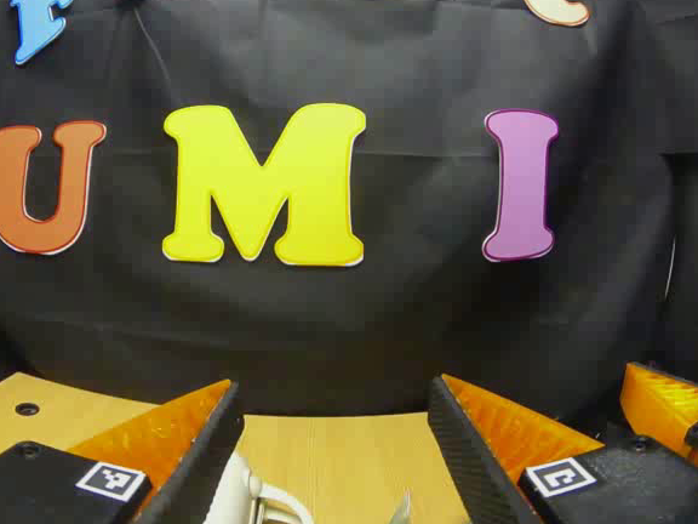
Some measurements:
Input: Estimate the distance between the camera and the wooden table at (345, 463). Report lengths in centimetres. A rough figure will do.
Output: 55
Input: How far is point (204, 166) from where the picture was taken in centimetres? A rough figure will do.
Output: 57
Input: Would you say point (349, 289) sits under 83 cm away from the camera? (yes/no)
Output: Yes.
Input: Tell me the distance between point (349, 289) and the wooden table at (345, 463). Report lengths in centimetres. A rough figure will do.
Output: 34
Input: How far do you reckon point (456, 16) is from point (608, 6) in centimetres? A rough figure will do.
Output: 41
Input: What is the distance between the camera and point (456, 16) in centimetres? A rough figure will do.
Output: 56
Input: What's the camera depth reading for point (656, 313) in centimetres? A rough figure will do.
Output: 67
